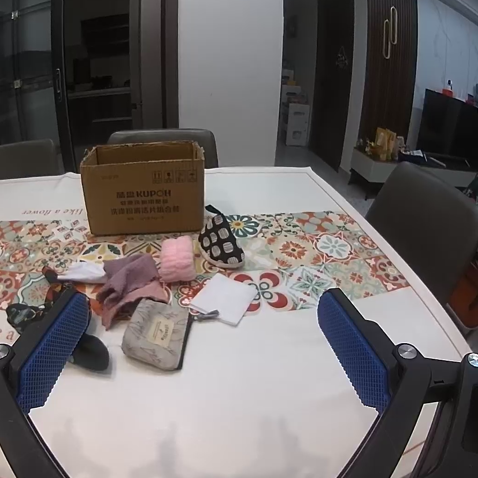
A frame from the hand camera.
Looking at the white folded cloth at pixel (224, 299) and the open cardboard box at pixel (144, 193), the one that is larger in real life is the open cardboard box.
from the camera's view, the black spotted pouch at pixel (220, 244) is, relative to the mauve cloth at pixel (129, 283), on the right.
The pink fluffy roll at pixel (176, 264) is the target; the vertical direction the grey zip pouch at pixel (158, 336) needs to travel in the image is up.
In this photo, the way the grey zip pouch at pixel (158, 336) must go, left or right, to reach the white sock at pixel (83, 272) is left.
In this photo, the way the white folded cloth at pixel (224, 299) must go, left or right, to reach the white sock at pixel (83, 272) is left.
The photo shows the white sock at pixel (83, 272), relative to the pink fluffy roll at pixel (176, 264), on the left.
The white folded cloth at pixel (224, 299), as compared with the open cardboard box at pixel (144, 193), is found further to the right in the image.
